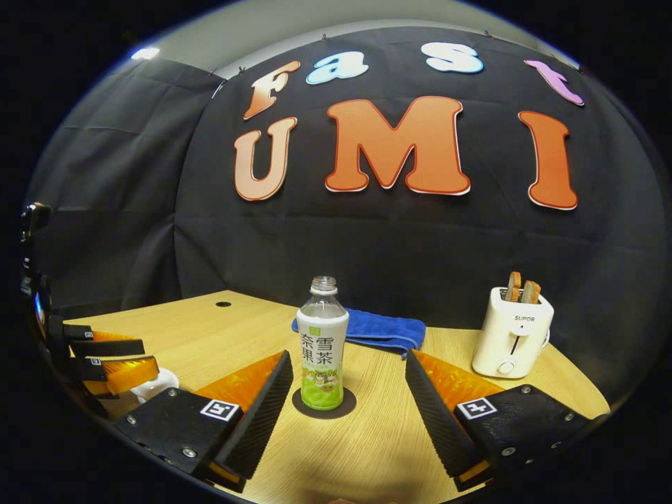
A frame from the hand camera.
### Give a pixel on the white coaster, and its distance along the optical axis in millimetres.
No white coaster in this image.

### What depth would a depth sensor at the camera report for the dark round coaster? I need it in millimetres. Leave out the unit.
206

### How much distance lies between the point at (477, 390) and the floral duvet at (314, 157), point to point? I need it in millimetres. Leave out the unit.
Not in view.

